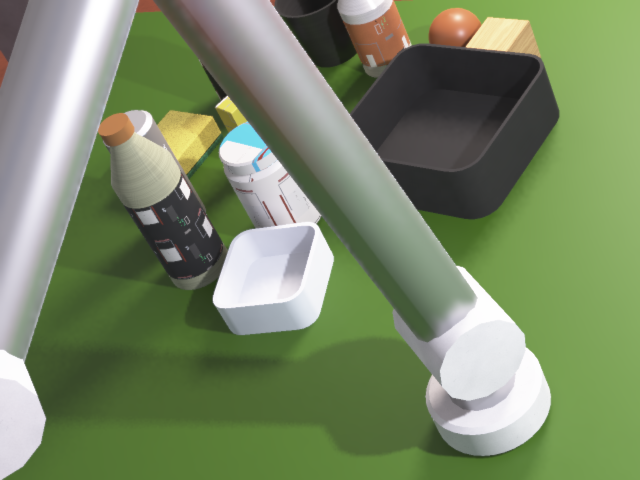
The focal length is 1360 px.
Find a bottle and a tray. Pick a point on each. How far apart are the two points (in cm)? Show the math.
Bottle: pixel (163, 206), depth ≈ 124.9 cm
Tray: pixel (274, 279), depth ≈ 128.1 cm
Offset in the image plane ≈ 12.1 cm
Depth offset = 128.1 − 124.9 = 3.2 cm
Total distance = √(offset in the image plane² + depth offset²) = √(12.1² + 3.2²) = 12.5 cm
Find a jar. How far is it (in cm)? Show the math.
Position in the image: (263, 181)
Opposite edges: (224, 139), (290, 223)
Size in pixels = √((290 − 224)² + (223 − 139)²) = 107 px
Real size ≈ 10.1 cm
Distance from the camera = focal length × real size ÷ size in pixels = 1360 × 10.1 ÷ 107 = 128.4 cm
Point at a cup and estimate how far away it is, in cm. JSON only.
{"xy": [318, 30], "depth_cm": 145.5}
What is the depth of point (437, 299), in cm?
95.4
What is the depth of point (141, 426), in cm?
121.2
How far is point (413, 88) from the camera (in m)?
1.39
